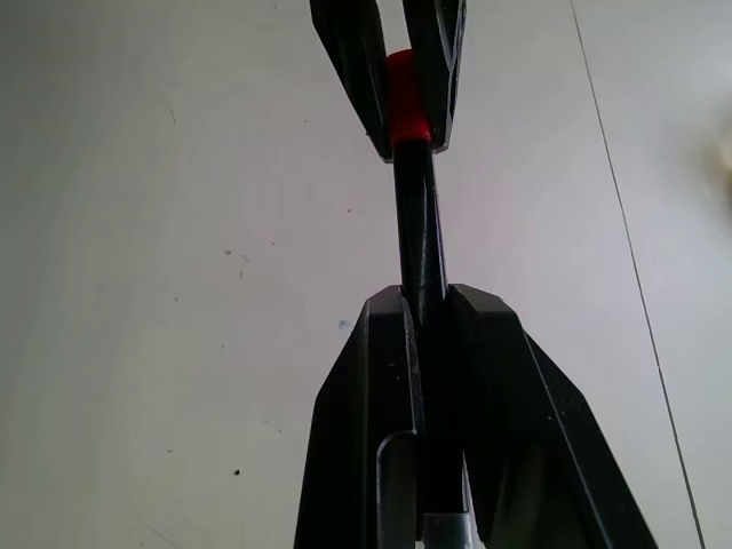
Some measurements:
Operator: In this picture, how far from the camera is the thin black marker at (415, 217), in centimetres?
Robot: 10 cm
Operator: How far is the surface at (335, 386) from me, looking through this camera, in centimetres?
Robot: 7 cm
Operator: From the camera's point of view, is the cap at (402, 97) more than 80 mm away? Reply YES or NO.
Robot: YES
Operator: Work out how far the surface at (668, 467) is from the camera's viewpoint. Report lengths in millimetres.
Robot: 237 mm
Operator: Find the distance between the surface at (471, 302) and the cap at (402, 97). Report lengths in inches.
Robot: 2 in
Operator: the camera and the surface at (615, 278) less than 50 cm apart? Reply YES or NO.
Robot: YES
